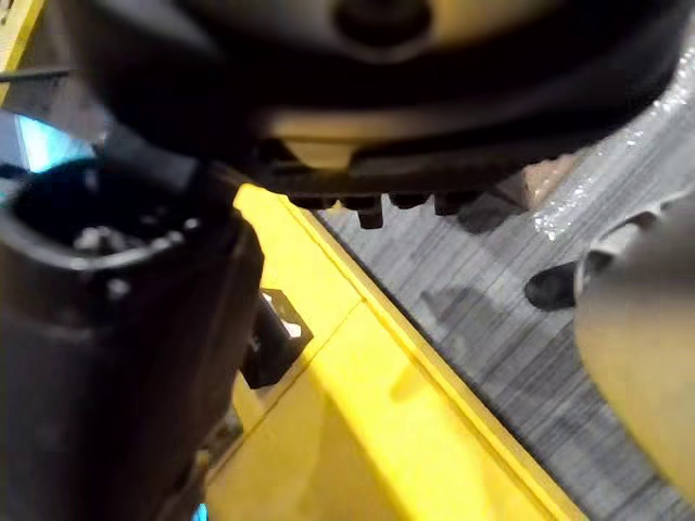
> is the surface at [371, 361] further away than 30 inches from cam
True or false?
false
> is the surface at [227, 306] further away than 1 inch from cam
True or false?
true
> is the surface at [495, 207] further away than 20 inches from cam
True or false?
true
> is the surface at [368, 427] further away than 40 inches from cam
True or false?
false
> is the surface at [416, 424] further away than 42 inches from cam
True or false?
false
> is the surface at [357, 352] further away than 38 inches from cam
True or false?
false
